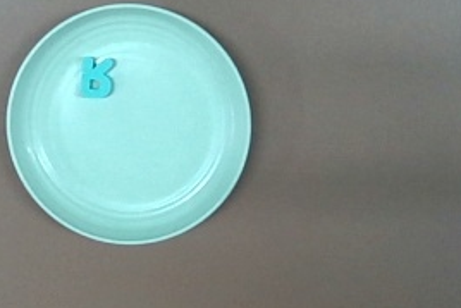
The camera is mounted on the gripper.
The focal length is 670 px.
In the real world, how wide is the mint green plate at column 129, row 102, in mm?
200 millimetres
